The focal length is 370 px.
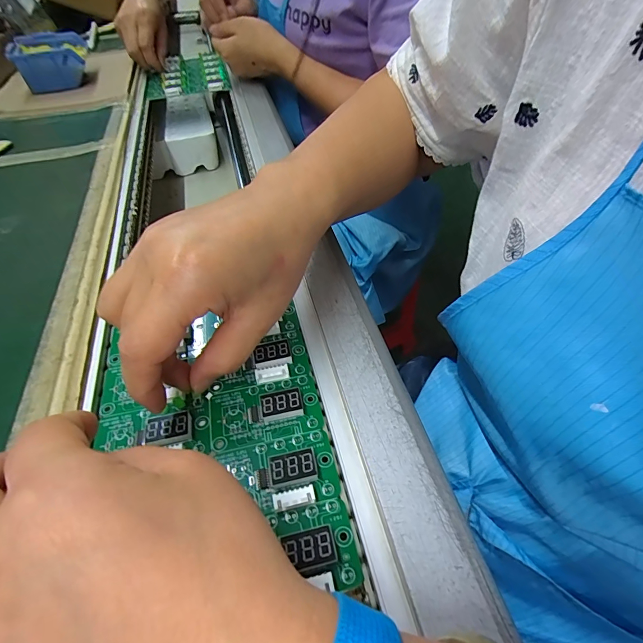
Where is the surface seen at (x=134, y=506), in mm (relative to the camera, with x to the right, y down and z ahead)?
(-50, 49, 97)

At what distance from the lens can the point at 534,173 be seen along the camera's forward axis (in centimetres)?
20.4

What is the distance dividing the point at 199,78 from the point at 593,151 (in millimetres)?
655

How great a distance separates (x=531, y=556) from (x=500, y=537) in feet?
0.073

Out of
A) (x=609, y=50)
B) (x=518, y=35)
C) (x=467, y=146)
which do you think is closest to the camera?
(x=609, y=50)

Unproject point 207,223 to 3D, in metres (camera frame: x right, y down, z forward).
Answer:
(-0.052, -0.044, 0.167)

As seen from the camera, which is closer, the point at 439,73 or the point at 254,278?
the point at 254,278

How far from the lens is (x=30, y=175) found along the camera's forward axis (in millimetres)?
403

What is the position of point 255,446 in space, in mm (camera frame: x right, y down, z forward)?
(-36, 68, 197)

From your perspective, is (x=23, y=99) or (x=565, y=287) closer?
(x=565, y=287)

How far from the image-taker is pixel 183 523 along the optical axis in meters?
0.099

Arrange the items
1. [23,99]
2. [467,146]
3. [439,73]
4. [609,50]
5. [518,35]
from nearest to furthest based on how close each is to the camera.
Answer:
[609,50], [518,35], [439,73], [467,146], [23,99]

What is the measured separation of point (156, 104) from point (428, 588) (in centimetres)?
70.6

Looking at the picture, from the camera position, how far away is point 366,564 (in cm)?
16.4

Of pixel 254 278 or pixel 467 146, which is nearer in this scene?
pixel 254 278

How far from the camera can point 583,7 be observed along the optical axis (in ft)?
0.593

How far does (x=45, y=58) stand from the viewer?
556 mm

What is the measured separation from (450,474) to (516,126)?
0.257 meters

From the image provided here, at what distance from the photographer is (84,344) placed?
0.769 feet

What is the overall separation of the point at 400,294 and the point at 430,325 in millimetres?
389

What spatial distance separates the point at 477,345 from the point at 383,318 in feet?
1.616

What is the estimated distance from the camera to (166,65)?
66.8cm

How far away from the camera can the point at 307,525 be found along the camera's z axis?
17.1 cm
